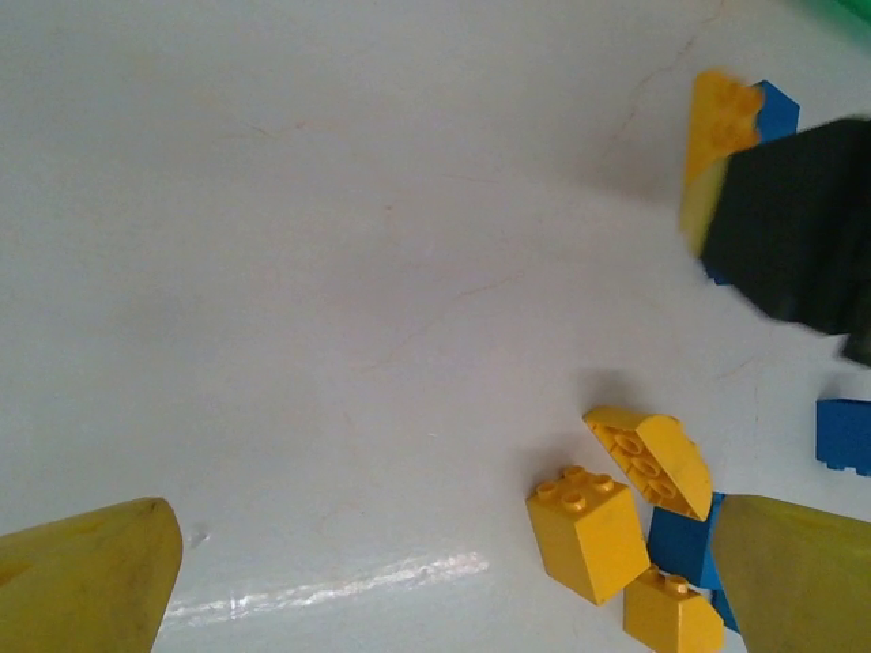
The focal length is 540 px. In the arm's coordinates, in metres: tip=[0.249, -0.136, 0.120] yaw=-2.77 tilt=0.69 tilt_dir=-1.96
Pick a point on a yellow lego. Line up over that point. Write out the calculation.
Yellow lego: at (581, 513)
Spot straight below the gripper: (295, 436)
Gap right in the image ≈ 0.104 m
Gap up in the image ≈ -0.036 m
Image right, in the arm's axes = (cos(yaw), sin(yaw)) = (cos(-2.77), sin(-2.77)) = (-0.932, -0.363)
Image up, in the arm's axes = (-sin(yaw), cos(yaw)) = (0.363, -0.932)
Move = gap right × image right + gap up × image up = 0.104 × (-0.932, -0.363) + (-0.036) × (0.363, -0.932) = (-0.110, -0.004) m
Goal = tip + move = (0.249, -0.136) + (-0.110, -0.004) = (0.139, -0.140) m
Length of the move = √((-0.110)² + (-0.004)²) = 0.110 m
Lined up already (within 0.02 m)? 0.110 ≥ 0.02, so no
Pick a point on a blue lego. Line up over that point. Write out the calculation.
Blue lego: at (841, 418)
Spot straight below the gripper: (295, 436)
Gap right in the image ≈ 0.331 m
Gap up in the image ≈ -0.018 m (as if seen from straight overhead; perspective puts the point's pixel above the landing spot)
Image right, in the arm's axes = (cos(yaw), sin(yaw)) = (cos(-2.77), sin(-2.77)) = (-0.932, -0.363)
Image up, in the arm's axes = (-sin(yaw), cos(yaw)) = (0.363, -0.932)
Move = gap right × image right + gap up × image up = 0.331 × (-0.932, -0.363) + (-0.018) × (0.363, -0.932) = (-0.315, -0.103) m
Goal = tip + move = (0.249, -0.136) + (-0.315, -0.103) = (-0.066, -0.239) m
Length of the move = √((-0.315)² + (-0.103)²) = 0.331 m
Lined up already (within 0.02 m)? 0.331 ≥ 0.02, so no
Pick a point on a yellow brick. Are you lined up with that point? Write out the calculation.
Yellow brick: at (670, 618)
Spot straight below the gripper: (295, 436)
Gap right in the image ≈ 0.160 m
Gap up in the image ≈ -0.093 m
Image right, in the arm's axes = (cos(yaw), sin(yaw)) = (cos(-2.77), sin(-2.77)) = (-0.932, -0.363)
Image up, in the arm's axes = (-sin(yaw), cos(yaw)) = (0.363, -0.932)
Move = gap right × image right + gap up × image up = 0.160 × (-0.932, -0.363) + (-0.093) × (0.363, -0.932) = (-0.183, 0.029) m
Goal = tip + move = (0.249, -0.136) + (-0.183, 0.029) = (0.066, -0.107) m
Length of the move = √((-0.183)² + 0.029²) = 0.185 m
Lined up (within 0.02 m)? 0.185 ≥ 0.02, so no
